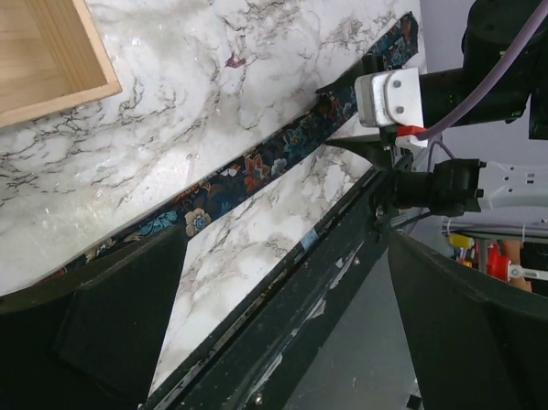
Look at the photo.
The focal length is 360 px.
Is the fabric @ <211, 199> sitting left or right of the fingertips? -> Left for the fabric @ <211, 199>.
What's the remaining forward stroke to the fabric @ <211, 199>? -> Close to 0.115 metres.
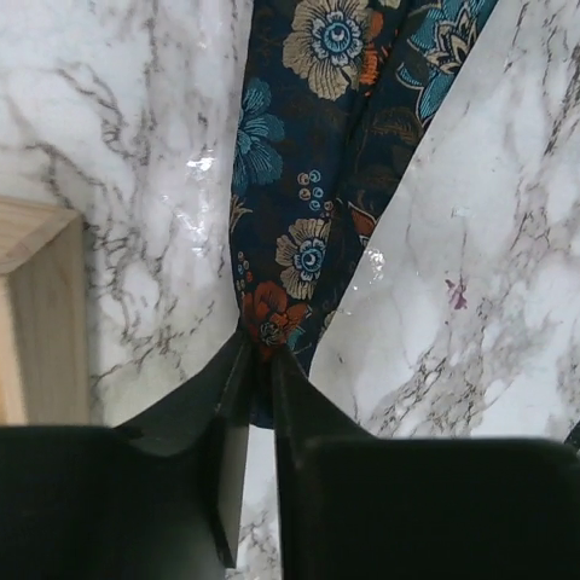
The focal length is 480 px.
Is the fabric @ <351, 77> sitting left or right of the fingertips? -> Right for the fabric.
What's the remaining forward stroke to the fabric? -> Close to 0.046 metres.
